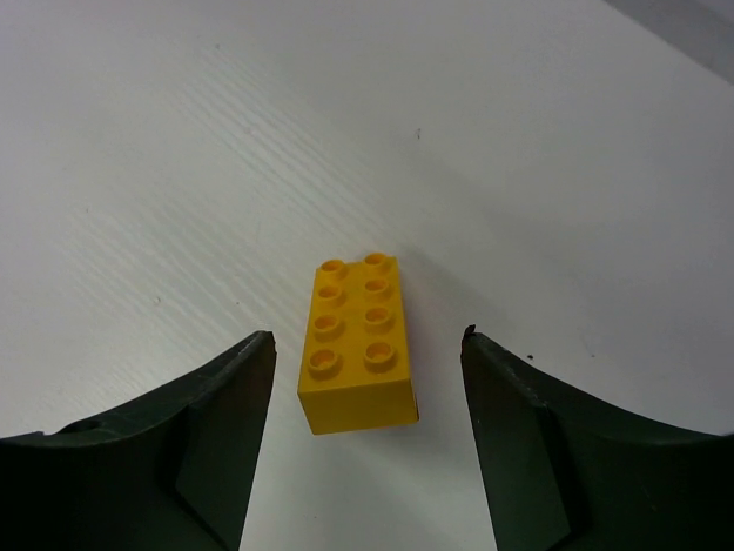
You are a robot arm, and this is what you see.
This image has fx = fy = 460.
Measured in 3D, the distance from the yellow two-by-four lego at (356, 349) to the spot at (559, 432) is 7cm.
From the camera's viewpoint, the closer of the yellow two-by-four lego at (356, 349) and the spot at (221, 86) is the yellow two-by-four lego at (356, 349).
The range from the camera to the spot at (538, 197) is 18cm.
